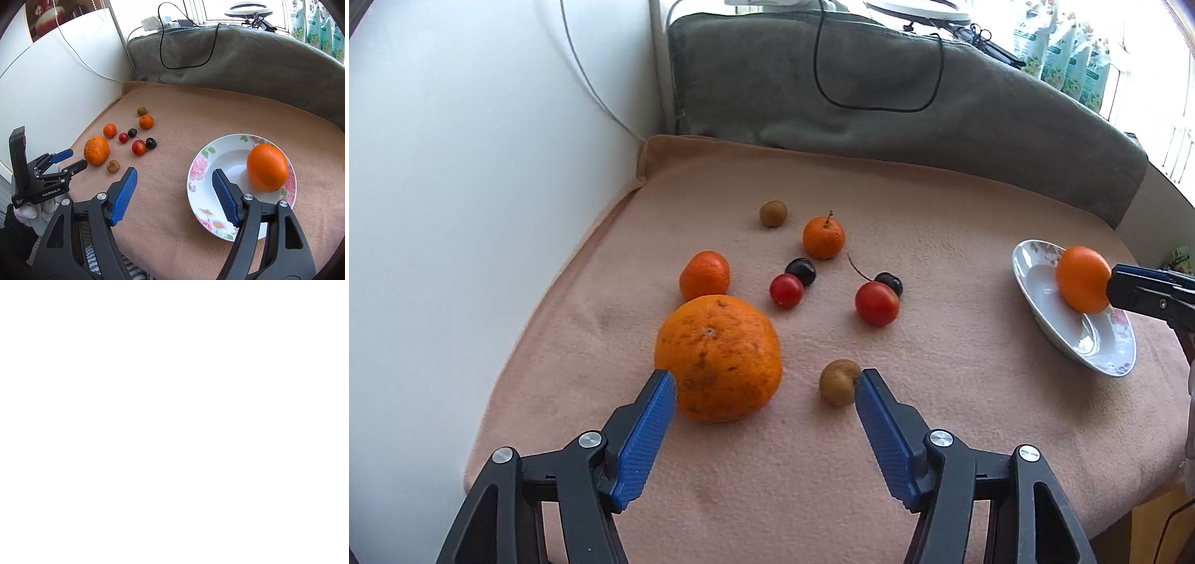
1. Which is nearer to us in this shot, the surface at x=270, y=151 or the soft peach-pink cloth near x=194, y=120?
the surface at x=270, y=151
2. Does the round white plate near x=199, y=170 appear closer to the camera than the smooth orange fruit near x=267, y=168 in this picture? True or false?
false
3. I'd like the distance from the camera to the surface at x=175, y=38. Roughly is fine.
287 mm
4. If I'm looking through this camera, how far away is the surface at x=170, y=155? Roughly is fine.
265 mm
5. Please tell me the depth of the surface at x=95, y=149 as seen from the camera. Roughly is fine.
265 mm
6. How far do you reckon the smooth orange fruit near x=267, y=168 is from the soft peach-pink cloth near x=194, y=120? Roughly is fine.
204 mm
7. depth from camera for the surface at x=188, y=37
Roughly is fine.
271 mm
